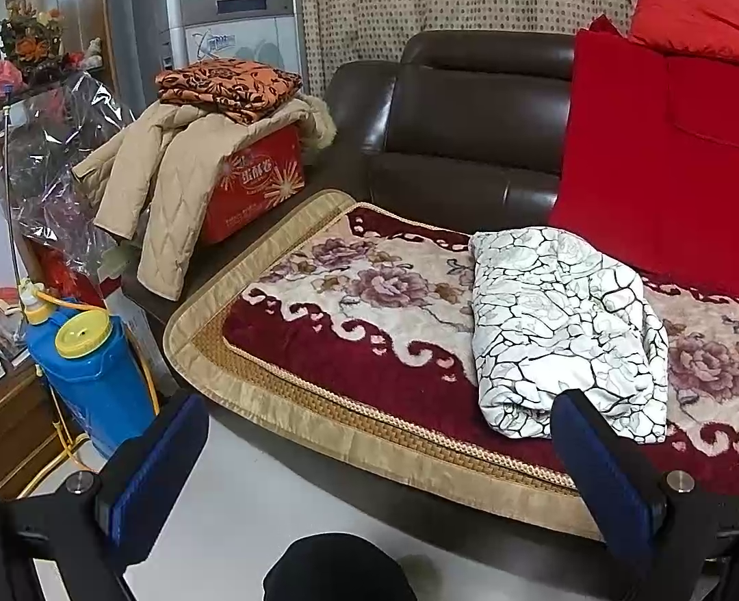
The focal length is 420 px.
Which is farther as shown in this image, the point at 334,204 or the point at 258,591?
the point at 334,204

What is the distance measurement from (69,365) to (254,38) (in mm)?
1027

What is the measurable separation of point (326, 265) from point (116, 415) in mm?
526

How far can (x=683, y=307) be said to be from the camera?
0.59 meters

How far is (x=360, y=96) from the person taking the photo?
43.50 inches

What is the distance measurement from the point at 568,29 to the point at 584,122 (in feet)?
1.25

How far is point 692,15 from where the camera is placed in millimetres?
592

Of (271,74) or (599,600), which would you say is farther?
(271,74)

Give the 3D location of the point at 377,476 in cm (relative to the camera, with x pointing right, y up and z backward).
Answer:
(1.1, -26.2, -58.8)

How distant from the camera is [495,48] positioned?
0.87m

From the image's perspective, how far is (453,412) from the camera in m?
0.49

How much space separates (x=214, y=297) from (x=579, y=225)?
0.71m

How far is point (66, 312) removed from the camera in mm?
715

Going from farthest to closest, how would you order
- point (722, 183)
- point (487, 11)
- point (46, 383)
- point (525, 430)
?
point (487, 11) → point (46, 383) → point (722, 183) → point (525, 430)

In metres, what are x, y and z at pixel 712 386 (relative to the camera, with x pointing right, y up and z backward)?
(0.481, -0.131, -0.441)

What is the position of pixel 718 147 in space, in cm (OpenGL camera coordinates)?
(74.2, 31.1, -62.2)

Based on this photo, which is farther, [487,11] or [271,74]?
[487,11]

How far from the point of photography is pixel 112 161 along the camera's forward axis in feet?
2.04

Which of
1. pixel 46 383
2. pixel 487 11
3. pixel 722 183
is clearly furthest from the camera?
pixel 487 11

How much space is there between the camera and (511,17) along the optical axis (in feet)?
3.05

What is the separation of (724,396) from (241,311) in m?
0.77

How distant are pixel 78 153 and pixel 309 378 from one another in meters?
0.86

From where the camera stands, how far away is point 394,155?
3.368 ft
